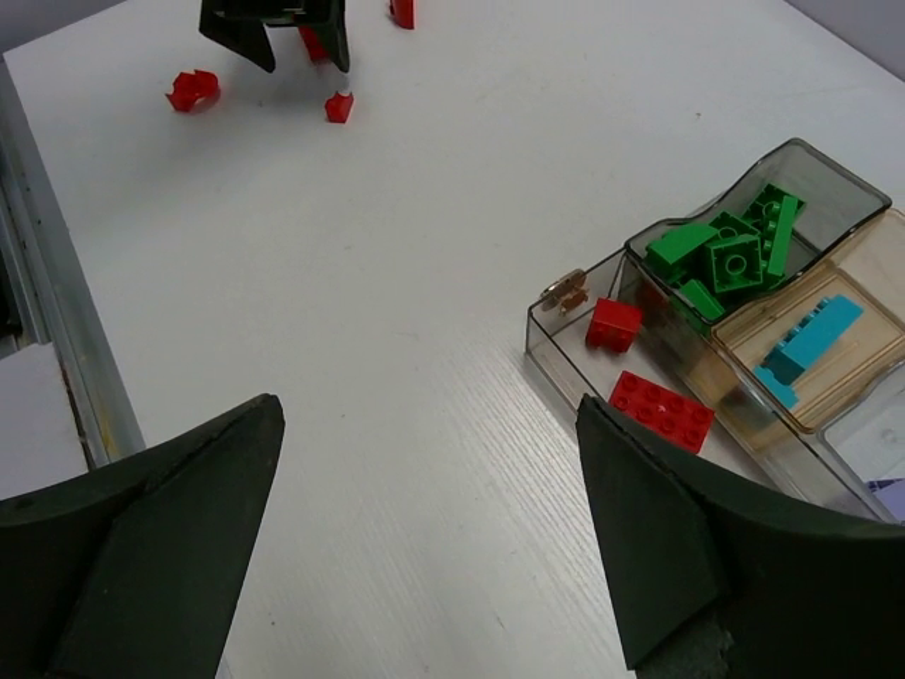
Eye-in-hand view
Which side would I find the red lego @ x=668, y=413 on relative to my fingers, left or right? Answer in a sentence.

To reach the red lego @ x=668, y=413, the hand has to go right.

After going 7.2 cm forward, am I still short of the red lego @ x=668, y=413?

Yes.

